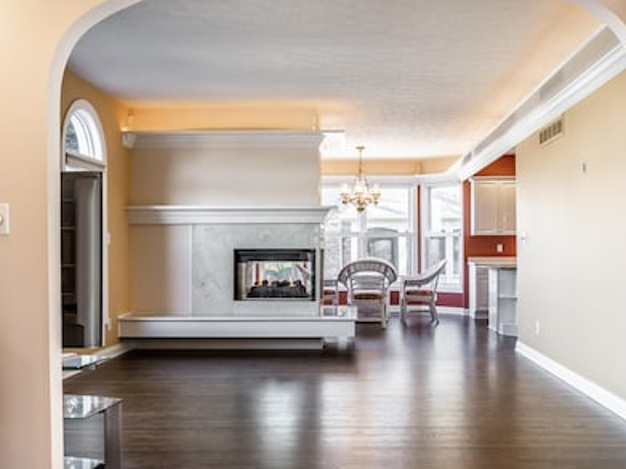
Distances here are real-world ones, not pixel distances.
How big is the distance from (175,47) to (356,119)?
10.2ft

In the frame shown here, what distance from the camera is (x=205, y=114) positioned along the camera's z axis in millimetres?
7365

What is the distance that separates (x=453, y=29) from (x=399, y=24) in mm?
410

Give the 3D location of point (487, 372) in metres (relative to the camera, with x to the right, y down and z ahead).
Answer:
(1.60, 1.26, 5.81)

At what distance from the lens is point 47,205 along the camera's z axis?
2716mm

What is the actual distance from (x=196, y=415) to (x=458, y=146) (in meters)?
6.60

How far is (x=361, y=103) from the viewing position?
6.90 meters

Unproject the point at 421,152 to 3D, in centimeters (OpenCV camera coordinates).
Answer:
(178, -133, 1049)

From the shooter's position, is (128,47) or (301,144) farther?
(301,144)

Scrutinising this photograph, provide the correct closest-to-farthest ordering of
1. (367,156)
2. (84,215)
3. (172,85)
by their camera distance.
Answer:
(84,215), (172,85), (367,156)

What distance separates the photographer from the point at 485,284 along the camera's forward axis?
34.0 ft

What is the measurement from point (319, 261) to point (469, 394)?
111 inches

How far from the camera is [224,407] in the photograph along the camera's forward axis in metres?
4.61

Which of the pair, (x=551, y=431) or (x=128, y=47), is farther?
(x=128, y=47)

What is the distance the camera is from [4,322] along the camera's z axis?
272 cm

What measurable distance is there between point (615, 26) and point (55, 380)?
2742mm

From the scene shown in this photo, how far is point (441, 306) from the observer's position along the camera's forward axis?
37.9 feet

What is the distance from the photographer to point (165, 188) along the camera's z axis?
7405 mm

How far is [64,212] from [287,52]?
258 cm

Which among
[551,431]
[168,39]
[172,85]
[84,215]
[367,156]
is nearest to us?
[84,215]

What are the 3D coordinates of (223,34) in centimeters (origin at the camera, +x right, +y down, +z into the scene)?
(-63, -143, 474)

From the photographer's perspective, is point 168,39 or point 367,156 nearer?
point 168,39

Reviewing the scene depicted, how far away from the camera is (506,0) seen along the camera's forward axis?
13.1 ft
